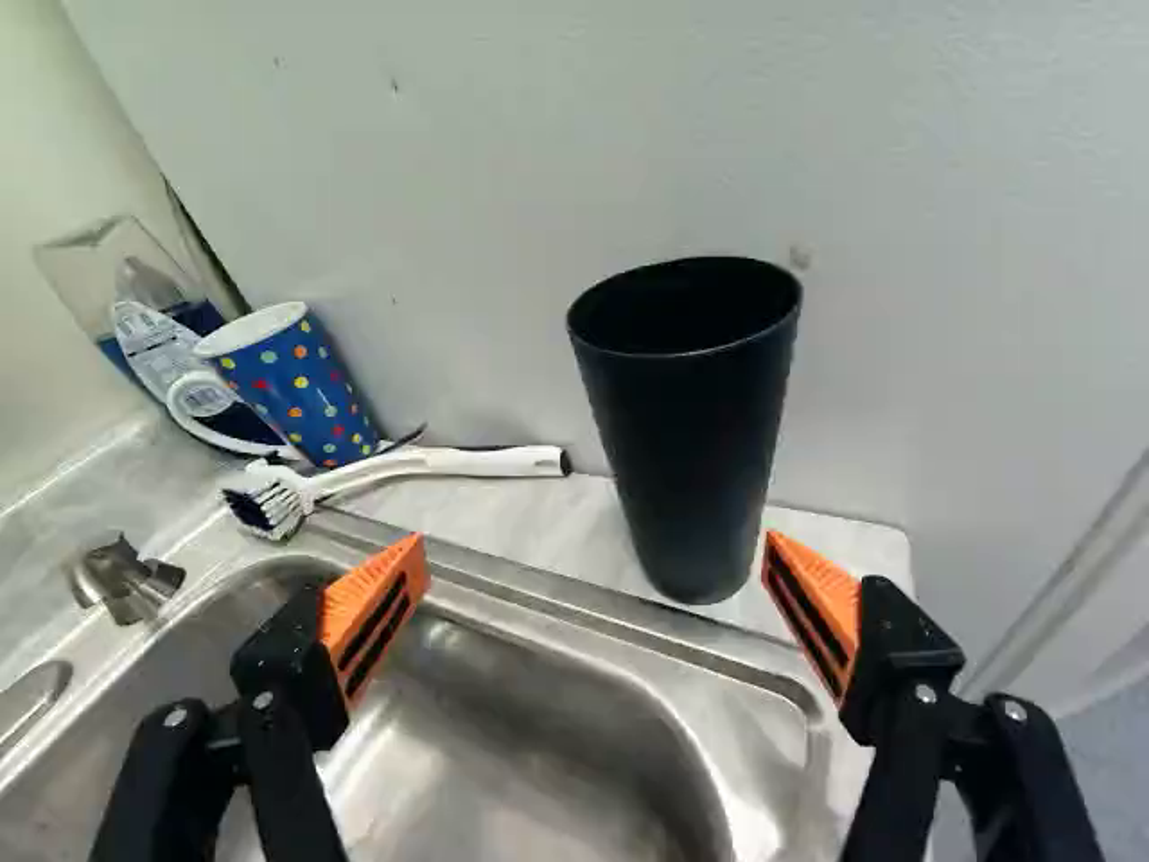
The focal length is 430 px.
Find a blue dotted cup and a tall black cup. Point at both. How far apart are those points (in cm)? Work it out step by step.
Blue dotted cup: pixel (273, 354), depth ≈ 33.0 cm
Tall black cup: pixel (720, 387), depth ≈ 14.2 cm
Offset in the image plane ≈ 29.4 cm
Depth offset = 33.0 − 14.2 = 18.8 cm
Distance = √(offset in the image plane² + depth offset²) = √(29.4² + 18.8²) = 34.9 cm
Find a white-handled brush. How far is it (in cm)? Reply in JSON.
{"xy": [270, 498], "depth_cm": 33.6}
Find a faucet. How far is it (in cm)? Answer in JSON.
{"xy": [110, 573], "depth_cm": 30.5}
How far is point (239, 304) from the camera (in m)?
0.451
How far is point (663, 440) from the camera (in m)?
0.162
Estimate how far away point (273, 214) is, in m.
0.319
